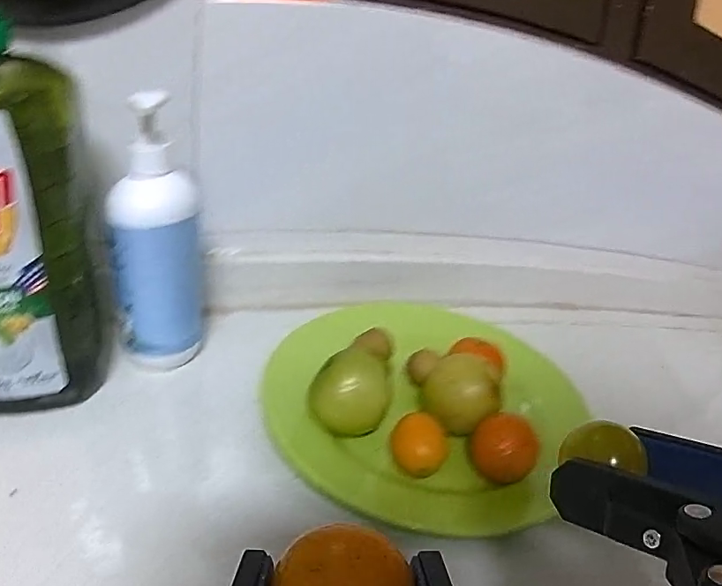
Query: Is pixel (234, 115) or pixel (721, 56) the nearer one?
Result: pixel (234, 115)
Query: Along the viewing direction, how far away is pixel (26, 298)? Don't use digits.
Result: two hundred sixty-six millimetres
Query: I'm trying to tell which is farther from the camera, pixel (136, 243) or pixel (13, 514).
Result: pixel (136, 243)
Query: I'd like the distance from the camera to pixel (156, 468). Don't use digits.
Result: two hundred eighty-two millimetres
Query: Please estimate how far pixel (721, 56) lies from pixel (156, 468). Don't use digits.
Result: seven hundred fourteen millimetres
Query: Range to pixel (399, 441)? Don't use digits.
Result: two hundred eighty-nine millimetres
